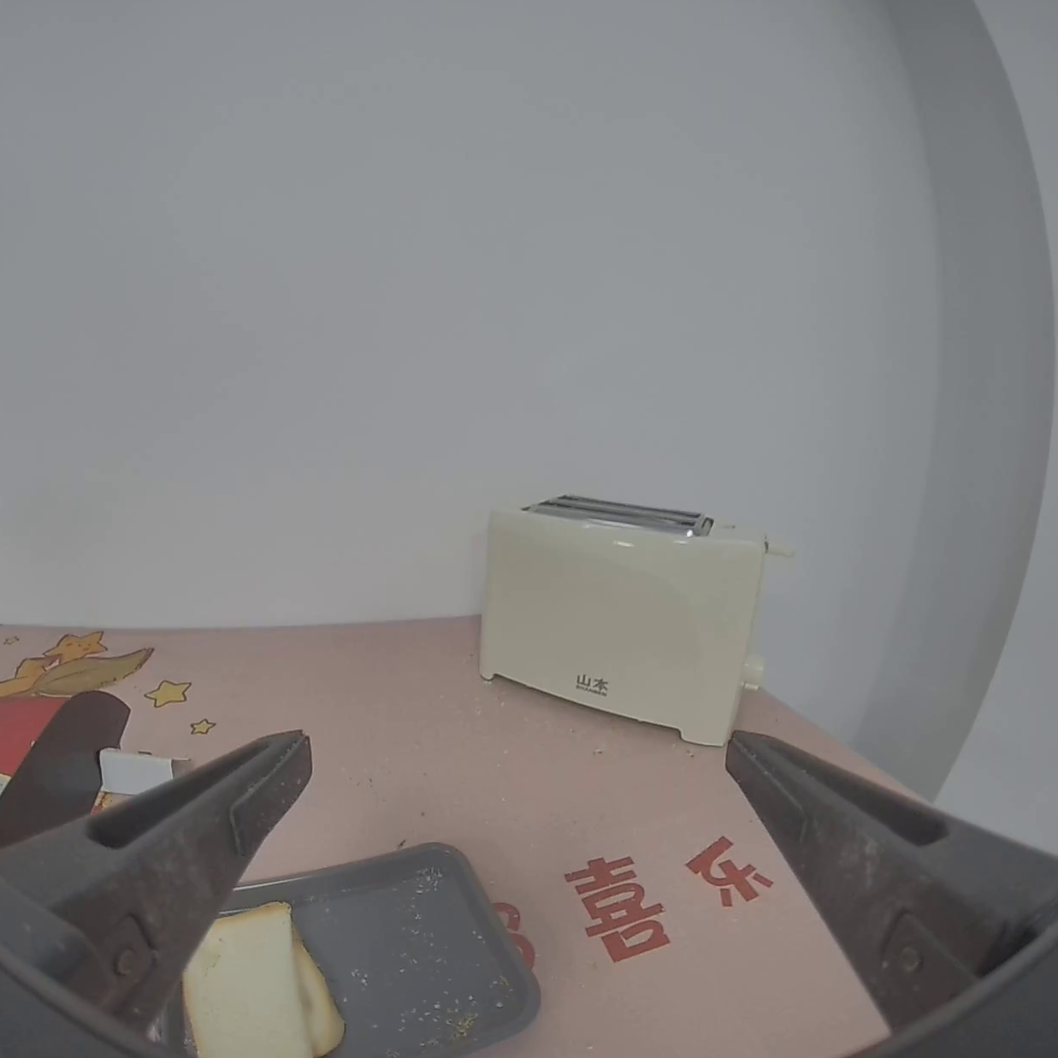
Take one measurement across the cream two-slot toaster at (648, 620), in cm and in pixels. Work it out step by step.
Physical span ≈ 21.2 cm
Edges: (484, 598), (751, 635)
Span in pixels = √((751 - 484)² + (635 - 598)²) = 270 px
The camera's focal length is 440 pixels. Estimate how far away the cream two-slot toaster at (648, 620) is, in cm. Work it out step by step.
Distance from the camera = focal length · physical span / span in pixels = 440 · 21.2 / 270 = 34.5 cm
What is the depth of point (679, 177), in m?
0.49
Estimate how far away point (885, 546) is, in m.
0.81
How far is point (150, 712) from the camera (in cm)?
28.0
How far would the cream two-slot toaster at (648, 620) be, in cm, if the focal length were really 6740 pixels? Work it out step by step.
Distance from the camera = focal length · physical span / span in pixels = 6740 · 21.2 / 270 = 529.2 cm
